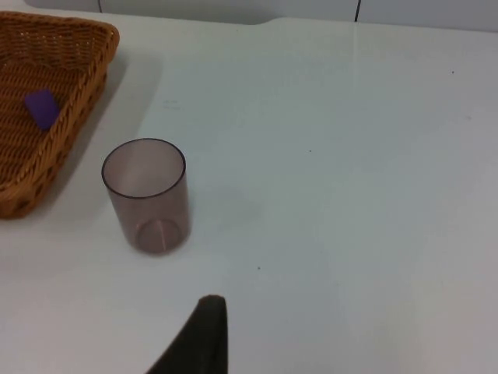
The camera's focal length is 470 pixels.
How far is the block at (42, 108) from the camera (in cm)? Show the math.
Real size ≈ 3.2 cm
Edge pixels: (31, 116), (56, 100)
Apparent size = √((56 - 31)² + (116 - 100)²) = 30 px
Depth = focal length × real size / apparent size = 470 × 3.2 / 30 = 50.1 cm
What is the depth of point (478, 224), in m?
0.48
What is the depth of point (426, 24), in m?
0.73
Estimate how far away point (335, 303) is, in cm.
42.2
